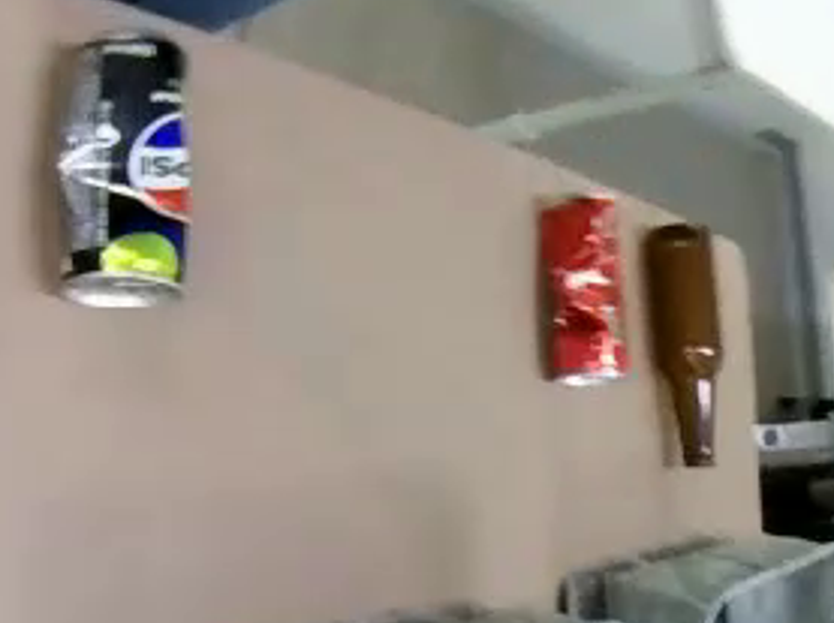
If the black can at pixel (118, 176) shifted slightly right in the frame, would the horizontal distance between the black can at pixel (118, 176) and the red can at pixel (579, 290) shrink? yes
The red can at pixel (579, 290) lands on which side, left or right, if the image is flipped top-to-bottom? right
Would lifting the black can at pixel (118, 176) straight up in the picture leave it on the right side of the image? no
Poking the grey basket at pixel (703, 585) so it moves toward the image's vertical centre line: right or left side? right
